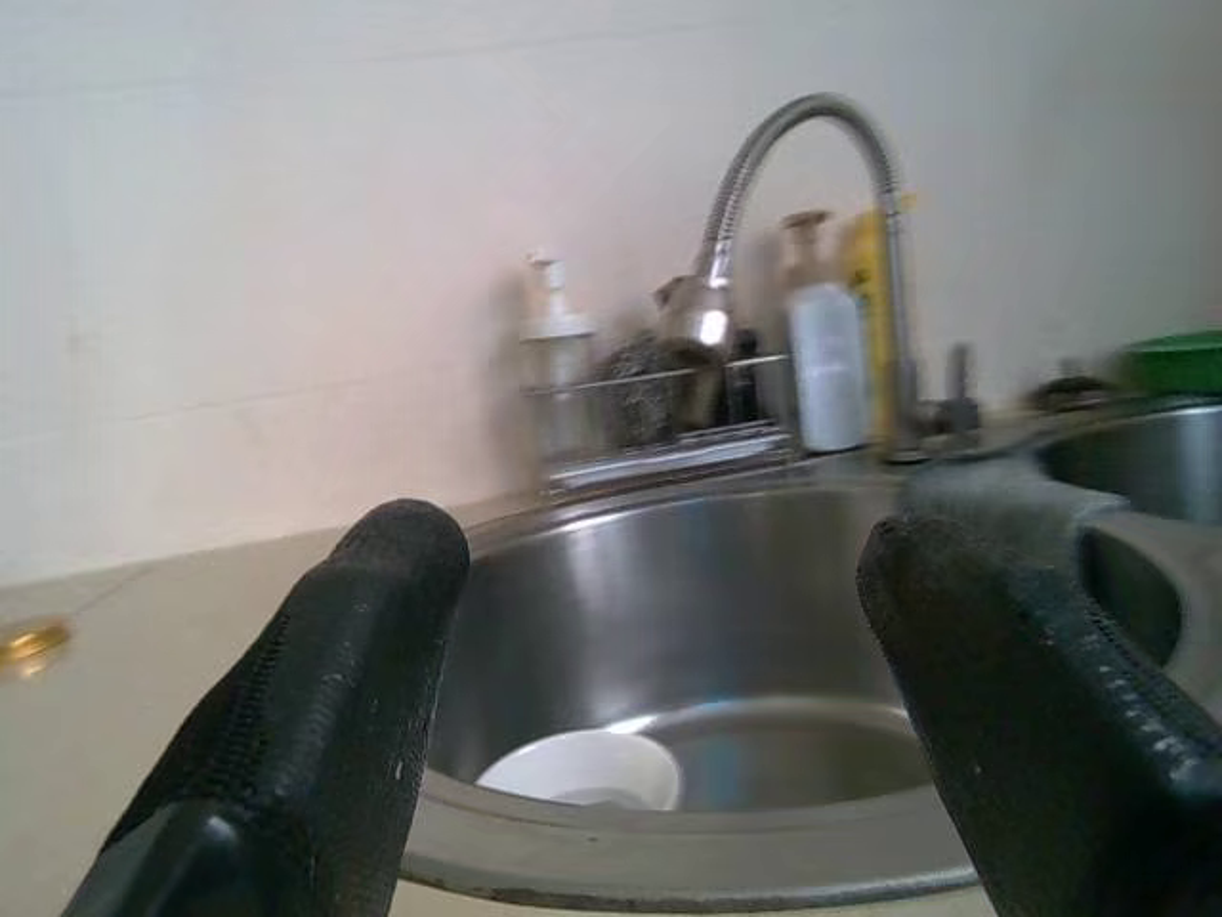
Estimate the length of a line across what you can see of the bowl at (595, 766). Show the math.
Physical size ≈ 11.2 cm
Edges: (501, 759), (681, 773)
Size in pixels = sqrt((681 - 501)^2 + (773 - 759)^2) = 181 px
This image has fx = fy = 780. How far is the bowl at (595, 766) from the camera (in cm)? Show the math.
Depth = focal length * physical size / size in pixels = 780 * 11.2 / 181 = 48.3 cm
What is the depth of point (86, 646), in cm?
44.3
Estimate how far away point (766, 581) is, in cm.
58.3
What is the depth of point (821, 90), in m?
0.665
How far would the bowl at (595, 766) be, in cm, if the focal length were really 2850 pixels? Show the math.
Depth = focal length * physical size / size in pixels = 2850 * 11.2 / 181 = 176.4 cm
